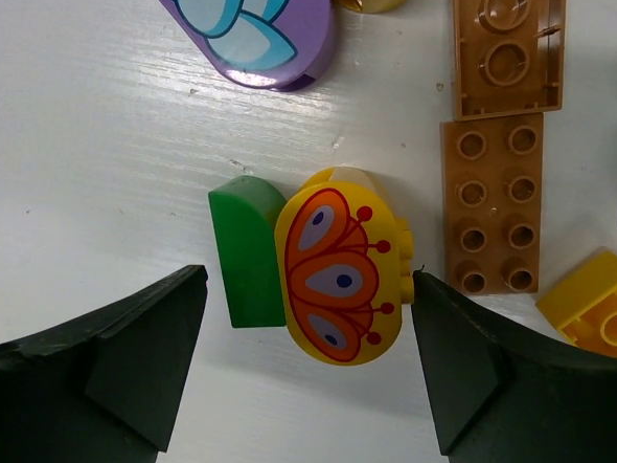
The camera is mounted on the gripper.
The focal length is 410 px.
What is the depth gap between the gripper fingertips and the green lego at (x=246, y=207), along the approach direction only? about 0.5 cm
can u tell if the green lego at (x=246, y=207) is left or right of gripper left
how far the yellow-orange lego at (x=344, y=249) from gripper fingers about 3.2 cm
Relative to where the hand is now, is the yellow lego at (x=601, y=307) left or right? right
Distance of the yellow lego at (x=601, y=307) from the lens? about 13.4 cm
